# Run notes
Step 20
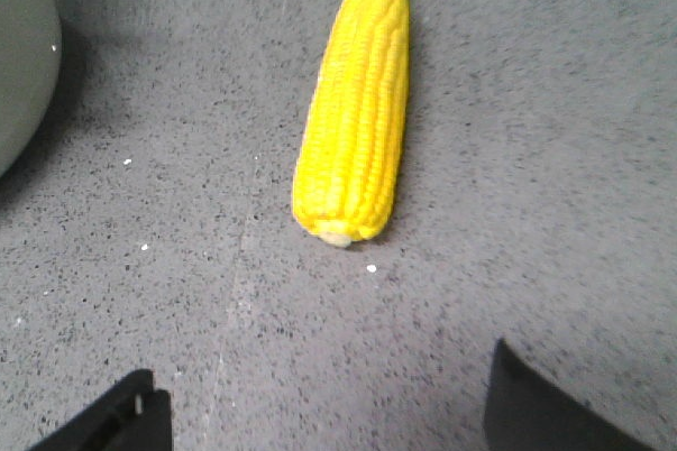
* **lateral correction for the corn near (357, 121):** Right.
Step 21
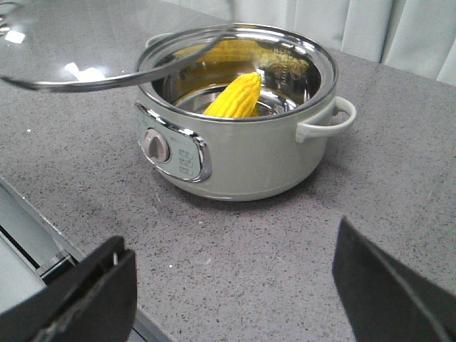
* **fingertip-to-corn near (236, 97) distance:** 343 mm.
